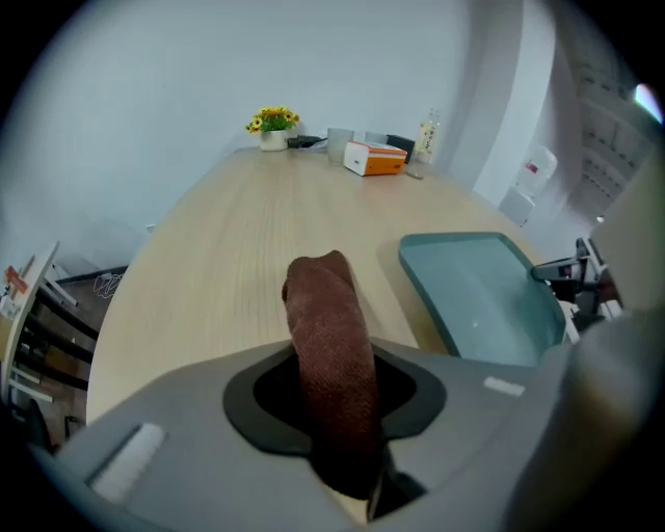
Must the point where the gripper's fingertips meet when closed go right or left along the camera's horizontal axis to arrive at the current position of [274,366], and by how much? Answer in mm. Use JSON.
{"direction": "left", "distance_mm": 37}

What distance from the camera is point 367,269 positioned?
0.545 feet

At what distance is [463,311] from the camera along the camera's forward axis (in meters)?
0.140

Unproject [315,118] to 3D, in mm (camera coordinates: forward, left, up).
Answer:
(584, 85, 683)

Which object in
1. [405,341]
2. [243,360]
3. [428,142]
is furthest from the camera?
[428,142]

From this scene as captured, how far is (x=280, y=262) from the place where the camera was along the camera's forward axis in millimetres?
161

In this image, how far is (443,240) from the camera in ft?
0.701

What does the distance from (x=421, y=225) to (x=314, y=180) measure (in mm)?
240

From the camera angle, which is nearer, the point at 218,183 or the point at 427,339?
the point at 427,339

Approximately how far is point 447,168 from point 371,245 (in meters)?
1.291

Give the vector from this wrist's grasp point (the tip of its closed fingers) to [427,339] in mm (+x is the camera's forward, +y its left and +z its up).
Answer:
(9, -76, -15)

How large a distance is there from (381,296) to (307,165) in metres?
0.414

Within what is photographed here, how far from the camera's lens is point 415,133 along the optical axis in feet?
2.338

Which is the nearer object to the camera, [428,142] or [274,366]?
[274,366]

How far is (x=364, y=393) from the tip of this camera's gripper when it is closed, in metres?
0.047

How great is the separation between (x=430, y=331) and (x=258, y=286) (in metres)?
0.167

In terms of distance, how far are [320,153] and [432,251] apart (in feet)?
1.776

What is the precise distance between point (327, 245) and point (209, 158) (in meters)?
0.857

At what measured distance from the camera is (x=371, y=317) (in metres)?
0.130

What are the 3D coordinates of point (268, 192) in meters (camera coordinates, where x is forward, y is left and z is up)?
(0.268, 0.122, 0.132)

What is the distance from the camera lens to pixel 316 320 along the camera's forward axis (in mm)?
81

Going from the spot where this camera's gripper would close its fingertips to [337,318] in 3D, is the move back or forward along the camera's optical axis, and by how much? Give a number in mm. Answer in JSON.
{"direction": "back", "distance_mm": 28}

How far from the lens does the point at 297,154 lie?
19.18 inches

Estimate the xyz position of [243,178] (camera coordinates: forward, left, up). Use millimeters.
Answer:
(316, 213, 202)

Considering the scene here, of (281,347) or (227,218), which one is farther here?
(227,218)

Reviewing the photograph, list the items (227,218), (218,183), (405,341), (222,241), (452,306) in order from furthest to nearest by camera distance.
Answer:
(218,183) → (227,218) → (222,241) → (452,306) → (405,341)

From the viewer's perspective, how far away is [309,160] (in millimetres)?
434
